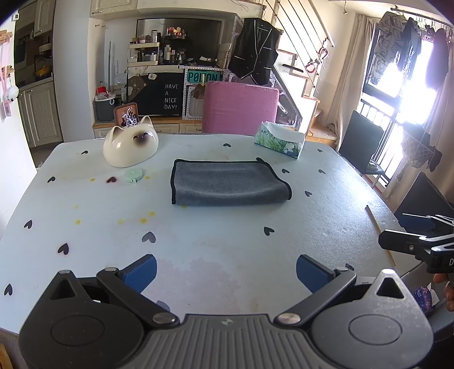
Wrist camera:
<question>Give me the range from the camera to the pale blue table @ <213, 247>.</question>
<answer>39.9 cm</answer>
<question>The tissue box @ <279, 140> or the pink chair @ <240, 106>, farther from camera?</question>
<answer>The pink chair</answer>
